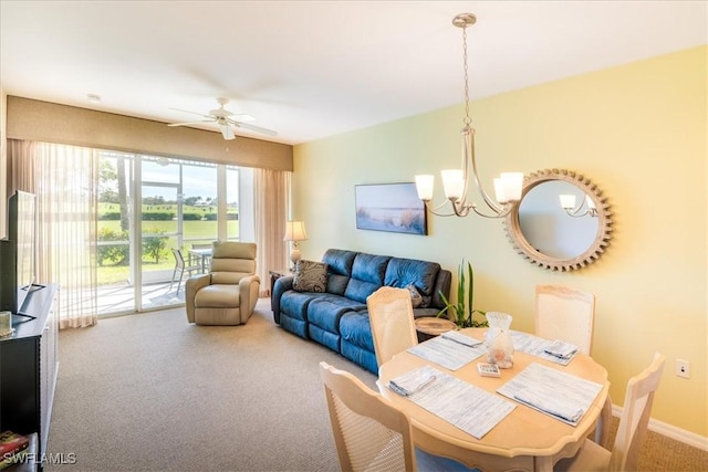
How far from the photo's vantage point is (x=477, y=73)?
283cm

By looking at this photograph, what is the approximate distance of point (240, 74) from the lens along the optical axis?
9.62ft

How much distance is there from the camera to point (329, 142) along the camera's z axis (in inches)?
211

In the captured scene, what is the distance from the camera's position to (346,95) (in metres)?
3.42

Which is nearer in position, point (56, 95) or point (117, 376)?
point (117, 376)

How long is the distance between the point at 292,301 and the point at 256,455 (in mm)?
2137

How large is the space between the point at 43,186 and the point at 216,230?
7.25 ft

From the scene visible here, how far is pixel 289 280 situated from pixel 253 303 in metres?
0.67

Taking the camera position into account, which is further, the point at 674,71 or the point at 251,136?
the point at 251,136

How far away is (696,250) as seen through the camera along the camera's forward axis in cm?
229

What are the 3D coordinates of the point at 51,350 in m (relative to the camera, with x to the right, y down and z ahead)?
(-2.36, 0.90, 2.62)

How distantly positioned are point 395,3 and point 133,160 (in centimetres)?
445

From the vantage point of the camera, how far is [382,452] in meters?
1.09

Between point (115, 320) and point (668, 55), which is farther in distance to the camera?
point (115, 320)

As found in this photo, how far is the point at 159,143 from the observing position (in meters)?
4.61

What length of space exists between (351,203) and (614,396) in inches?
143

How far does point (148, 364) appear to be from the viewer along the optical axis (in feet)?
11.0

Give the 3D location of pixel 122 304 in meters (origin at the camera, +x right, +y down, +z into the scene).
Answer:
(-3.38, 1.00, 4.91)

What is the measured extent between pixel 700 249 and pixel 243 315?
14.8ft

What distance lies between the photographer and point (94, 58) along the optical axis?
2664mm

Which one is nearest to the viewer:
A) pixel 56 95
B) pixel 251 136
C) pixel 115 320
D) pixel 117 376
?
pixel 117 376

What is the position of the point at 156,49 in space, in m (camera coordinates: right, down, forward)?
(-1.46, -1.38, 2.49)

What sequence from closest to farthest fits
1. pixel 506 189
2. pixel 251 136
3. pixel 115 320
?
1. pixel 506 189
2. pixel 115 320
3. pixel 251 136
